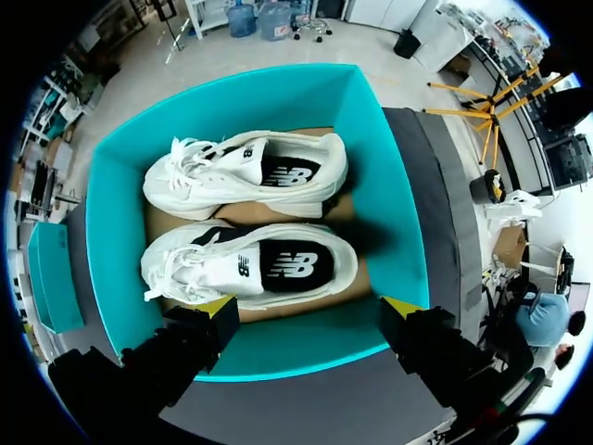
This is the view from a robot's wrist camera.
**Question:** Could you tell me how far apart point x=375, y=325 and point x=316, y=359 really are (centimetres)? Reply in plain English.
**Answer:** I'd say 7.5 centimeters.

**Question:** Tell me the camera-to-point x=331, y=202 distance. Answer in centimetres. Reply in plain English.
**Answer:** 28.2 centimeters, roughly.

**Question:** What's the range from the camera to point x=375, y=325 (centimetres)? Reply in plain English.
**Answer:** Around 18.1 centimeters.

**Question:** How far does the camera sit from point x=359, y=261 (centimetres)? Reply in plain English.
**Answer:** I'd estimate 28.2 centimeters.

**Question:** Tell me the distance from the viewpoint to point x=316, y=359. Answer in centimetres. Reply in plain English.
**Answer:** I'd say 14.5 centimeters.

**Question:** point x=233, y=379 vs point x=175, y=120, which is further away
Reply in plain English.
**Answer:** Point x=175, y=120, I'd say.

